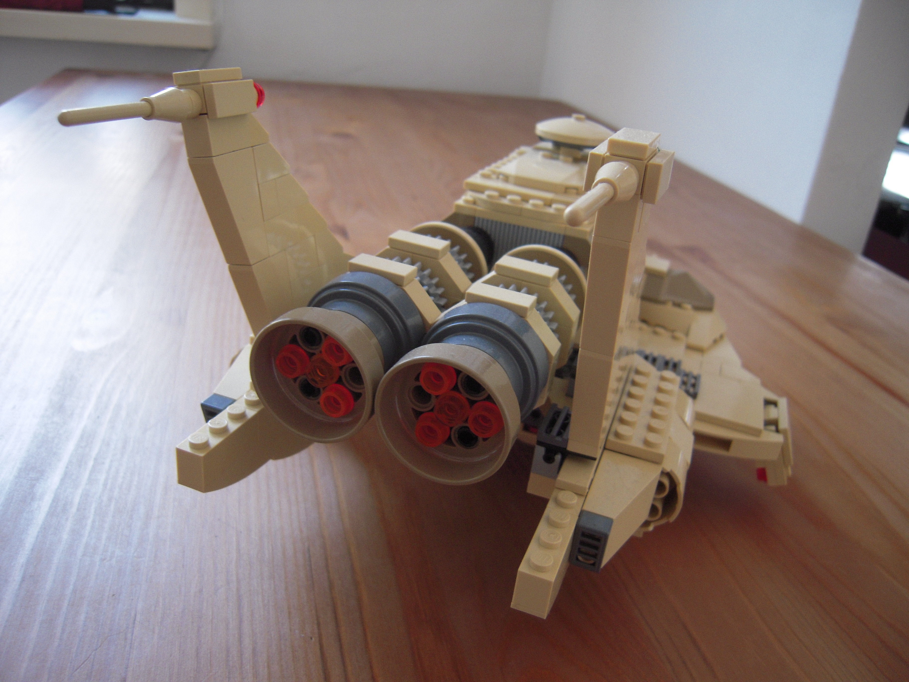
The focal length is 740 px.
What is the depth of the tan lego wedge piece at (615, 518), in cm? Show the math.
Opposite edges: (634, 457), (593, 570)
Physical size ~ 3.1 cm
Apparent size = sqrt((634 - 593)**2 + (570 - 457)**2) = 120 px
Depth = focal length * physical size / apparent size = 740 * 3.1 / 120 = 19.1 cm
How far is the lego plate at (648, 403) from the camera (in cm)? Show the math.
Opposite edges: (672, 372), (643, 459)
Physical size ~ 2.7 cm
Apparent size = sqrt((672 - 643)**2 + (459 - 372)**2) = 92 px
Depth = focal length * physical size / apparent size = 740 * 2.7 / 92 = 21.7 cm
